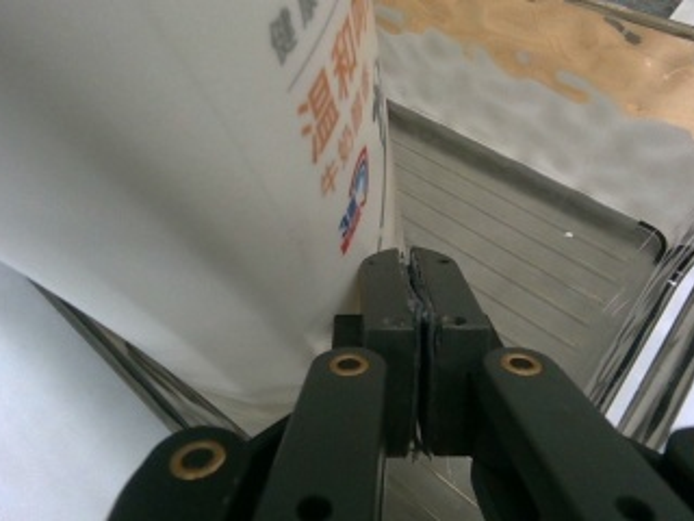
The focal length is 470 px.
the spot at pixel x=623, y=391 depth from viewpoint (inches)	5.7
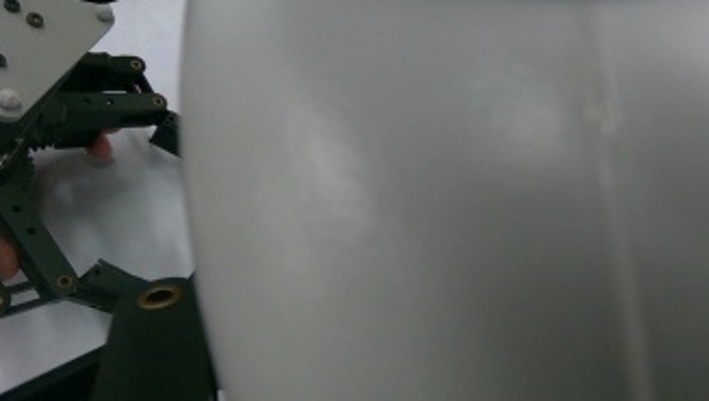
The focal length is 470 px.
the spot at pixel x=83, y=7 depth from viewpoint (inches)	7.0
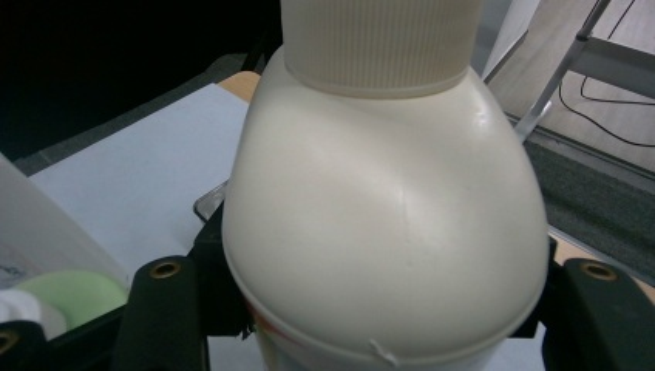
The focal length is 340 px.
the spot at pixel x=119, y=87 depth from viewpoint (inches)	55.0
